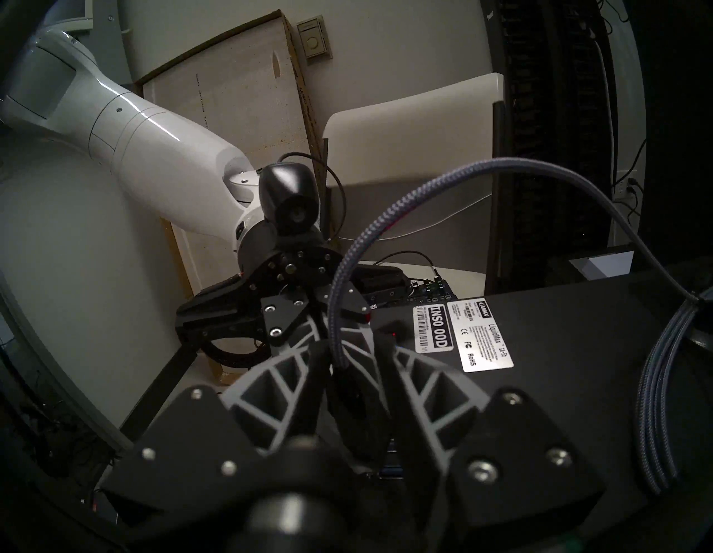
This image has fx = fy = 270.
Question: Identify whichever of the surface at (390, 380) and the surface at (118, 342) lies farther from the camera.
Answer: That would be the surface at (118, 342).

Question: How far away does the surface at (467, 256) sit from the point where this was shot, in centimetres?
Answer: Maybe 106.3 cm.

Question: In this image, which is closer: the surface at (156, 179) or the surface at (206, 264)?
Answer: The closer one is the surface at (156, 179).

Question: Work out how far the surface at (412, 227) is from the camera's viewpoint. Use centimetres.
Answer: 105.8 cm, roughly.

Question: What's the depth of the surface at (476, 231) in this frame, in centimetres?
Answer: 101.8 cm from the camera.

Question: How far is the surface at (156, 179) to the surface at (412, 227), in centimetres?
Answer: About 93.5 cm.

